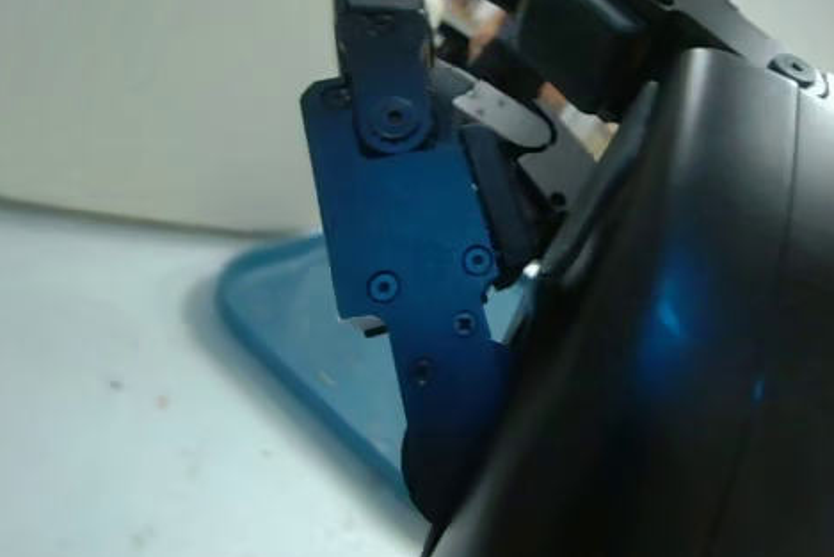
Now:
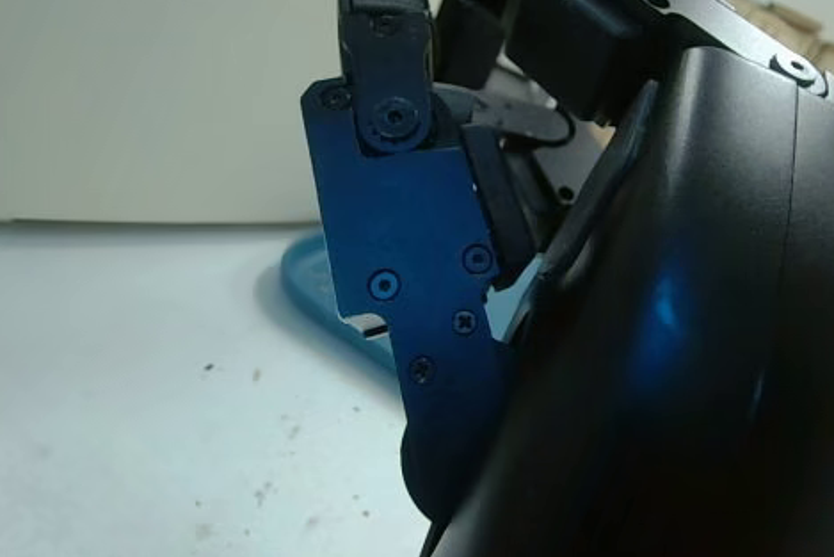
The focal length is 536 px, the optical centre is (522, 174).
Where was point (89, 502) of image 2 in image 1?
out of view
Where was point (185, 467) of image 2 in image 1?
[54, 498]
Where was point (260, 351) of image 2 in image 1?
[173, 371]
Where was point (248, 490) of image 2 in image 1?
[119, 536]
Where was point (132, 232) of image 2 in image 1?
[65, 215]
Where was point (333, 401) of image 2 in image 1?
[243, 440]
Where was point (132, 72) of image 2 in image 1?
[91, 45]
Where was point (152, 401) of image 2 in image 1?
[34, 414]
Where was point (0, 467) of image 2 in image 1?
out of view
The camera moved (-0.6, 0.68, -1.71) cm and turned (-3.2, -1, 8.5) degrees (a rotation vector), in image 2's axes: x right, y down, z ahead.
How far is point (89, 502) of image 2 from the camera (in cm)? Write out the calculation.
Same point in image 1: out of view, so can't triangulate
Estimated depth ≈ 14.8 cm
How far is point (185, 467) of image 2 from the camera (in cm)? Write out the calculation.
Same point in image 1: (54, 498)
Lens distortion: too large to triangulate
Estimated depth ≈ 16.9 cm
